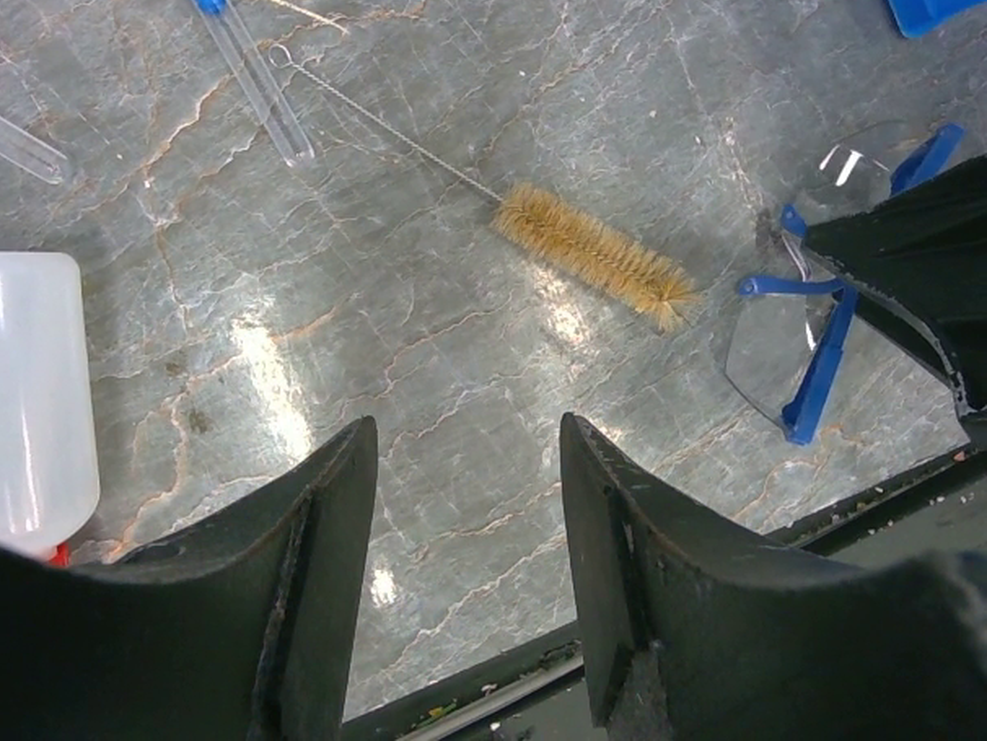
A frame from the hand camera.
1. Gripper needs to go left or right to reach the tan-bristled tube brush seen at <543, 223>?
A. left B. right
B. right
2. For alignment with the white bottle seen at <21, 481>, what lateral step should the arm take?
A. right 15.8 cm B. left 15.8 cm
B. left 15.8 cm
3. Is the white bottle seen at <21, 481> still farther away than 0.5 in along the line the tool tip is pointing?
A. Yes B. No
A. Yes
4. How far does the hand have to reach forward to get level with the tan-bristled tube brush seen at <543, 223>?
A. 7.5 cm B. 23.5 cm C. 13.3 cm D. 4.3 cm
C. 13.3 cm
